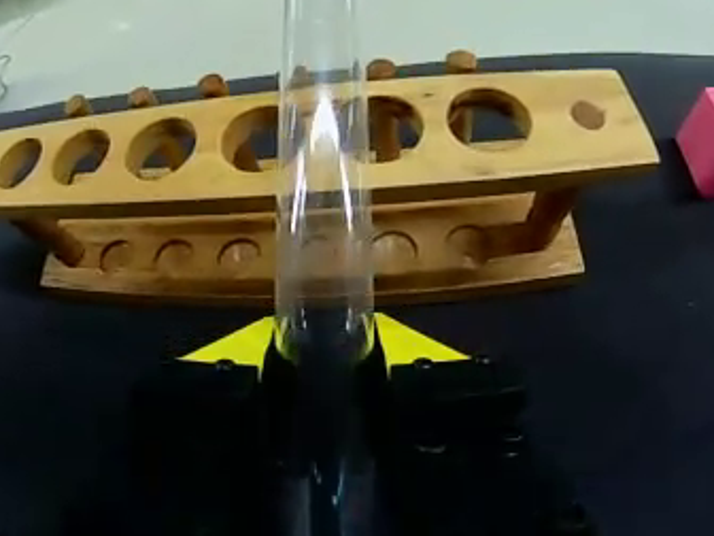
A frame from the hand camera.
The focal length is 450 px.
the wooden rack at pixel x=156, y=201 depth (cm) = 10.6
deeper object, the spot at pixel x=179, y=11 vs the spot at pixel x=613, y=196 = spot at pixel x=179, y=11
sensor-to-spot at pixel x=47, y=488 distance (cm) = 14.8
